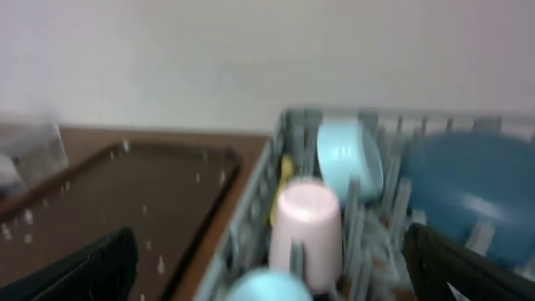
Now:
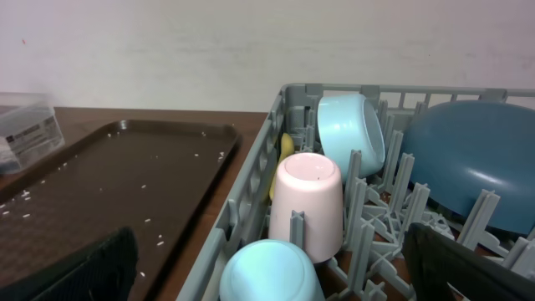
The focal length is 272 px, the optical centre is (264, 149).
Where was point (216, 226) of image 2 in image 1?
[217, 254]
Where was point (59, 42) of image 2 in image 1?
[67, 64]
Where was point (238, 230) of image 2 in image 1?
[239, 258]
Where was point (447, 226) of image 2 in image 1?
hidden
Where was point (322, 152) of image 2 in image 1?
[321, 177]
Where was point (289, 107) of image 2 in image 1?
[290, 130]
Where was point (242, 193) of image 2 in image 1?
[243, 221]
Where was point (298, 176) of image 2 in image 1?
[297, 206]
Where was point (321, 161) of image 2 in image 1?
[320, 192]
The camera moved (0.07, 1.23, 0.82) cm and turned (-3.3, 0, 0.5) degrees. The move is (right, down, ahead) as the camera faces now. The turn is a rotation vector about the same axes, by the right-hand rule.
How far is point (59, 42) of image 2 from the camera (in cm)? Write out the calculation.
In image 1: (67, 64)
Lens distortion: small
With the camera's turn undone = (67, 64) rotated by (3.3, 0, -0.5) degrees = (62, 48)
Parallax in y = 48 - 42 = 6 px, too small to triangulate
Estimated depth ≈ 62.8 cm
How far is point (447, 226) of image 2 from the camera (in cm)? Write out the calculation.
In image 1: hidden, so can't triangulate
Estimated depth ≈ 29.5 cm
